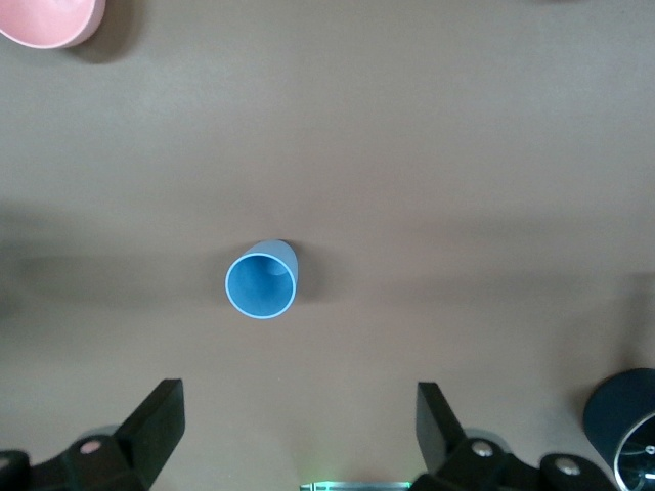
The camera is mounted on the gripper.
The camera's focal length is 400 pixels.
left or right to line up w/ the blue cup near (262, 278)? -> left
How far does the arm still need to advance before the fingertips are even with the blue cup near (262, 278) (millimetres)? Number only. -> 357
